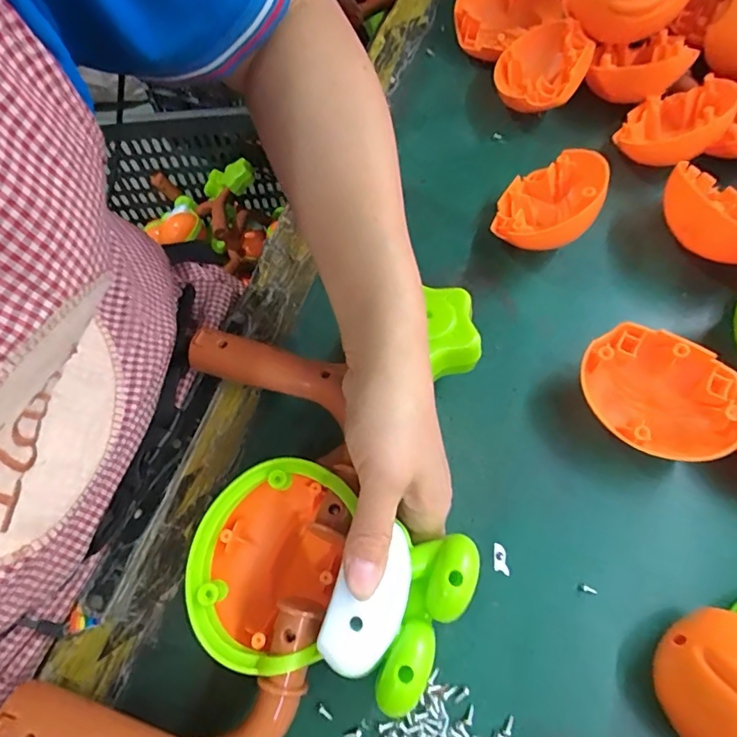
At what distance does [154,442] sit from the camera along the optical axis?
11.26 inches

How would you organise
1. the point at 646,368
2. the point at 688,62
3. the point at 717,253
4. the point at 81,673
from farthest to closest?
the point at 688,62 → the point at 717,253 → the point at 646,368 → the point at 81,673

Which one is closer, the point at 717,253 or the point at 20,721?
the point at 20,721

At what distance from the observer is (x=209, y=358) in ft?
0.997

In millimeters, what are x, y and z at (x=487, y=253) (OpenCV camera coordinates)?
(90, -88, 374)

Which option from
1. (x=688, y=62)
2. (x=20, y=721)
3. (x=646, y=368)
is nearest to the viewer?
(x=20, y=721)

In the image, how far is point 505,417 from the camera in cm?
32.6

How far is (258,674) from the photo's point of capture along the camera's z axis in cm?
22.1

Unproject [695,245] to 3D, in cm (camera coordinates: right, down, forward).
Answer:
(23.8, -8.9, 35.6)

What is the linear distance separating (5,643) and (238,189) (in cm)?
83.6

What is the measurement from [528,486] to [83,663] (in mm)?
269

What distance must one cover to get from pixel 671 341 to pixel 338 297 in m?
0.203

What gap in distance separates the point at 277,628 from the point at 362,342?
5.47 inches

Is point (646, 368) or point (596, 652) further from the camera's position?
point (646, 368)

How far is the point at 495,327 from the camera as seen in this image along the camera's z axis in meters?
0.349

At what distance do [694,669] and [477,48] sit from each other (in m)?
0.487

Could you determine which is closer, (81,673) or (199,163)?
(81,673)

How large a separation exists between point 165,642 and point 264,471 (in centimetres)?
11.4

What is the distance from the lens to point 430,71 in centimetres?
46.5

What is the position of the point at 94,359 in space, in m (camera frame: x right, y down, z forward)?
(-0.138, -0.004, 0.248)

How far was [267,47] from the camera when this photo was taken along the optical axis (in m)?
0.256

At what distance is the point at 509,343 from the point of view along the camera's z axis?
0.346 m

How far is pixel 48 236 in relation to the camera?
0.171 meters
